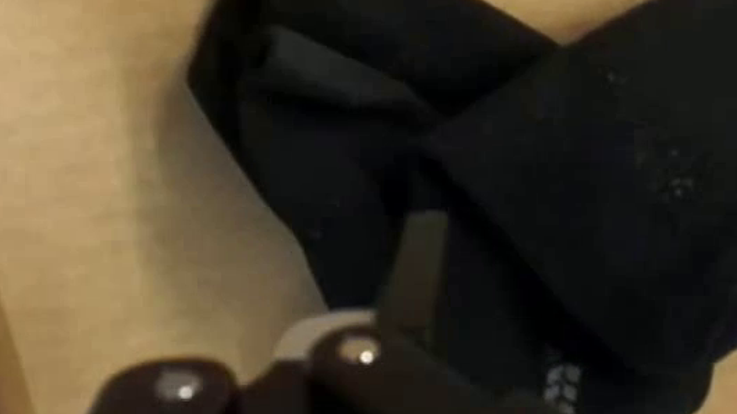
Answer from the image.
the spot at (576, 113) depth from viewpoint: 201 millimetres.
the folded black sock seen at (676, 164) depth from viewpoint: 201 millimetres.
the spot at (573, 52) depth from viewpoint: 204 millimetres.
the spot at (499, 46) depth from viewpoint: 212 millimetres.
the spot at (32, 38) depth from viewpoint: 234 millimetres.
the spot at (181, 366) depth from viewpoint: 115 millimetres.
